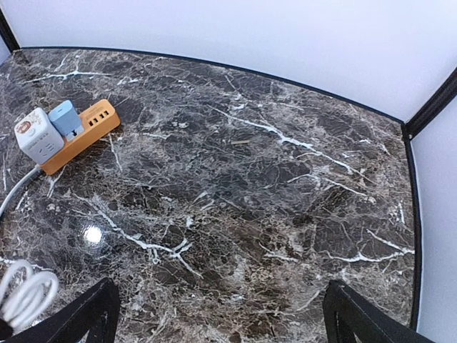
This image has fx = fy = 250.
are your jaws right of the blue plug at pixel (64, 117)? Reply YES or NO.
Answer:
YES
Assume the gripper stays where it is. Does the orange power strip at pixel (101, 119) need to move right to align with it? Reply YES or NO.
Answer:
YES
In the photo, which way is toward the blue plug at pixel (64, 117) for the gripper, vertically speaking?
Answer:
up
